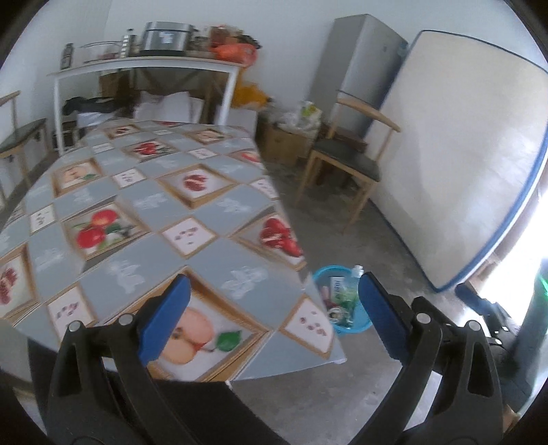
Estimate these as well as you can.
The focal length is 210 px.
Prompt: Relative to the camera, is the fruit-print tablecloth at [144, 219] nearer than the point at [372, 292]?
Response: No

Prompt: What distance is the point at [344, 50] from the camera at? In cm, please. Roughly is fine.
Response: ~144 cm

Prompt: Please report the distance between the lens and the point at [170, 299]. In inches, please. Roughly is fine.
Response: ~3 in

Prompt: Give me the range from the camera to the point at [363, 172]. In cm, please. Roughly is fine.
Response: ~100 cm

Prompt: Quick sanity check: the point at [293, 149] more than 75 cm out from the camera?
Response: Yes

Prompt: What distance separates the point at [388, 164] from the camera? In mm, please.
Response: ~1534 mm

